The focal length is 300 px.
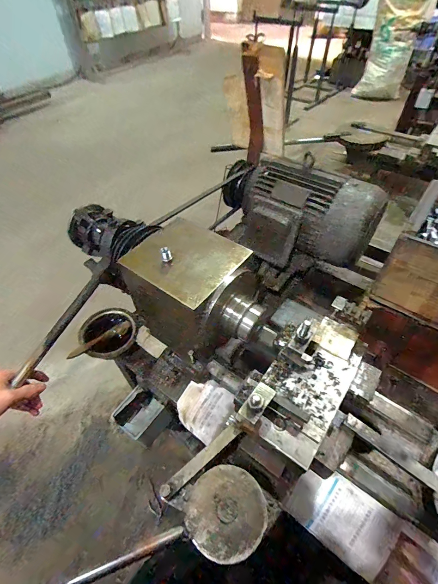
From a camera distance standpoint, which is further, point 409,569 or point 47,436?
point 47,436

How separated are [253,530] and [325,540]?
215mm

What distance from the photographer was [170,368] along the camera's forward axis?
2.320 feet

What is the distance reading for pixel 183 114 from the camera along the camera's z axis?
0.905 metres

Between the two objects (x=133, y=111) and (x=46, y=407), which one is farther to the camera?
(x=46, y=407)

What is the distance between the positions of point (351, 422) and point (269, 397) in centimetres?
15.7

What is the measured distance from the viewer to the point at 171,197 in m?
0.995

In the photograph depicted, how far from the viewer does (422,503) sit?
426 millimetres

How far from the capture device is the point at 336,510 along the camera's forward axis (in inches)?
19.34

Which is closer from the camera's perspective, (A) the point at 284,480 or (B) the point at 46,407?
(A) the point at 284,480

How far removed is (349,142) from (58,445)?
5.724 ft

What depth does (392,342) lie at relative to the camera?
0.653 metres

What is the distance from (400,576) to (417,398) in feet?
1.035

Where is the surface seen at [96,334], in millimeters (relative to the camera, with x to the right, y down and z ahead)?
(-290, 101, 707)

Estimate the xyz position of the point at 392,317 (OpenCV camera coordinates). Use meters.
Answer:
(0.377, 0.056, 0.649)

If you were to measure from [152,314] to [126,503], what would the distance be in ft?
3.071

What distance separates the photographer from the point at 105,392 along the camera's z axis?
4.603 ft

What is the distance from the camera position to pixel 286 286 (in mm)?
772

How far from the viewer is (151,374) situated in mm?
715

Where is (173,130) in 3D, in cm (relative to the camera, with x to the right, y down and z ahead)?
(-14.2, -50.2, 93.0)

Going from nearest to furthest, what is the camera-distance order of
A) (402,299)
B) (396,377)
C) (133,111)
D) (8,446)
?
(402,299), (396,377), (133,111), (8,446)

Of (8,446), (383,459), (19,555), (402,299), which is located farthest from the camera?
(8,446)

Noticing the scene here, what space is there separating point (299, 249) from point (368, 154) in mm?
752
